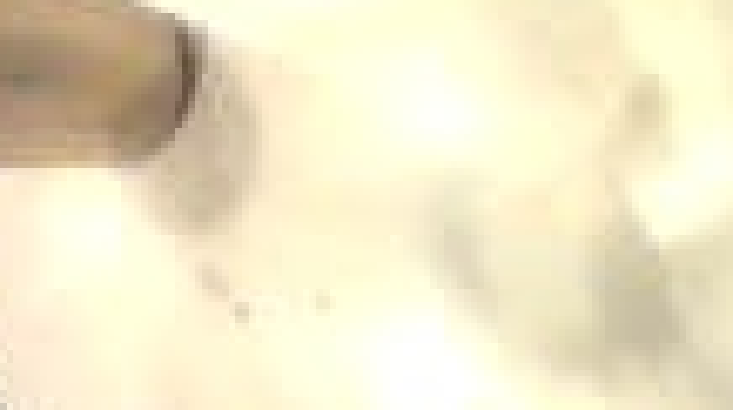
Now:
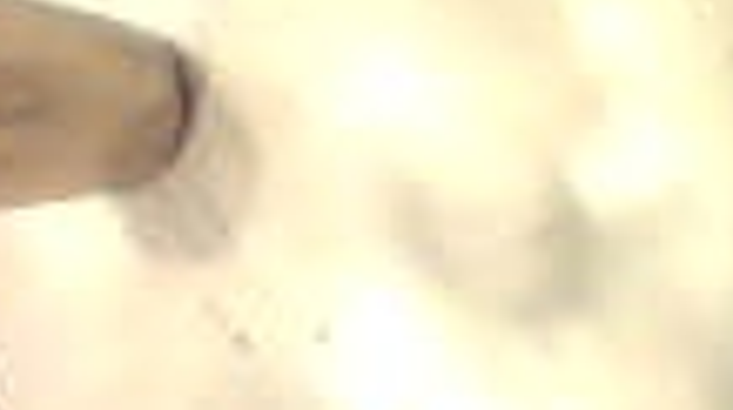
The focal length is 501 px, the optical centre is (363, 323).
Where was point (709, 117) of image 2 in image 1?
[727, 82]
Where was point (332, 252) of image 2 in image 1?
[342, 228]
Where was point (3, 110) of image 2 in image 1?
[13, 74]
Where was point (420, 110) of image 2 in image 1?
[429, 82]
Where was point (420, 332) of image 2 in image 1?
[432, 311]
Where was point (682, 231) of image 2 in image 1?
[705, 202]
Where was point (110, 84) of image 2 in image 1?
[122, 57]
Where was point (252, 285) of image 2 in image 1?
[262, 264]
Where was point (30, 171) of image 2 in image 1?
[40, 137]
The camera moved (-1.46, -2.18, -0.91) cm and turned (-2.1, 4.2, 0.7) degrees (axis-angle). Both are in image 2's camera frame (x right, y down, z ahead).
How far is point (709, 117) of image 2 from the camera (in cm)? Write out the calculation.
Match in image 1: (727, 82)
Lens distortion: too large to triangulate
Estimated depth ≈ 21.0 cm
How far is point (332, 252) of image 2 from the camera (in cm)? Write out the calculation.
Match in image 1: (342, 228)
Lens distortion: small
With the camera's turn undone = (342, 228) rotated by (2.1, -4.2, -0.7) degrees = (303, 209)
Disparity in y = 209 - 252 = -43 px
Pixels from centre = 209 - 323 = -114 px
Depth = (focal length · move down - pixels from centre · move ahead) / disparity = (501 · (-2.18) - (-114) · (-0.91)) / (-43) = (-1092.18 - 103.74) / (-43) = -1195.92 / (-43) = 27.8 cm
